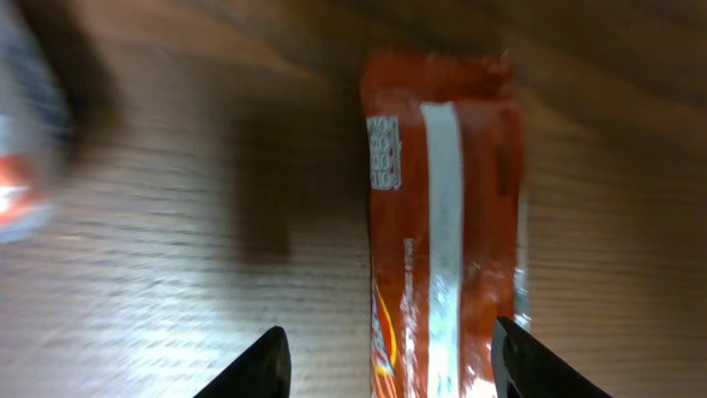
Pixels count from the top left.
Operator: Is the red packet at pixel (444, 180) to the gripper's left or to its right?
A. left
B. right
Robot: B. right
Operator: Camera-to-red packet at pixel (444, 180) range?
A. 214 millimetres
B. 111 millimetres
Robot: B. 111 millimetres
Operator: From the hand camera, give the red packet at pixel (444, 180)'s vertical offset from the gripper centerline.
A. down 34 millimetres
B. up 34 millimetres
Robot: B. up 34 millimetres
